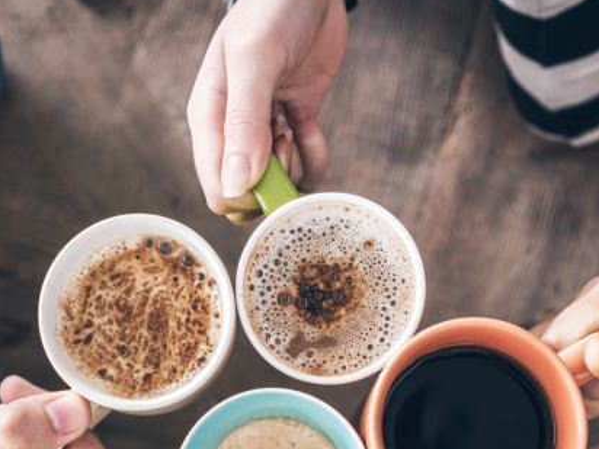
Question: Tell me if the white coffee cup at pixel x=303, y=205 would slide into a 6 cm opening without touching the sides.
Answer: no

